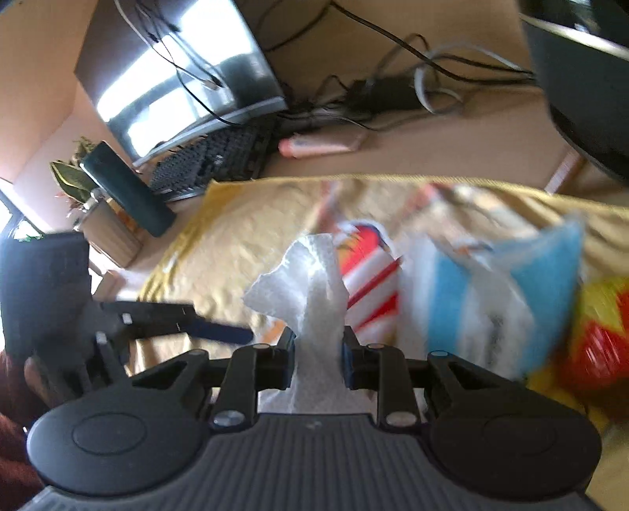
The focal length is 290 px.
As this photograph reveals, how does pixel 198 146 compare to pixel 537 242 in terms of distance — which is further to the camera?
pixel 198 146

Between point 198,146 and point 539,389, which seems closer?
point 539,389

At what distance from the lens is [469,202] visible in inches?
8.49

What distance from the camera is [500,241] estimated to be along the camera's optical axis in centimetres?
18.2

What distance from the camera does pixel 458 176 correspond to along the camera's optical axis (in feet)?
0.791

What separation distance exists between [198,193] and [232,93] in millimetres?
208

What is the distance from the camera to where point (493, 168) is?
226mm

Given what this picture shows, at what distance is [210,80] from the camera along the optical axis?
1.114ft

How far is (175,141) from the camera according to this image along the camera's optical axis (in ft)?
1.713

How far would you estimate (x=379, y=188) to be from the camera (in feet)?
0.921

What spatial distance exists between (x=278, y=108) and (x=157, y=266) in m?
0.303

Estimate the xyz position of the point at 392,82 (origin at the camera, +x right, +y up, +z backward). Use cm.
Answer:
(11.1, 25.5, -34.8)

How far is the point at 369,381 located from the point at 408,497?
0.060 metres

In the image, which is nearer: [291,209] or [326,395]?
[326,395]

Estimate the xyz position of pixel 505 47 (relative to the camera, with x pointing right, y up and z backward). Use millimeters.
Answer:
(236, 266, -226)

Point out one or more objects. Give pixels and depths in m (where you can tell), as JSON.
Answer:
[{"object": "blue-and-white packet", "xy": [499, 291], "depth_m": 0.107}, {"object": "white paper towel", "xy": [311, 311]}]

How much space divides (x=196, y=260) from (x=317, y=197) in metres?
0.181

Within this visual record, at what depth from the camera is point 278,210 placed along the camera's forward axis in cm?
34.1
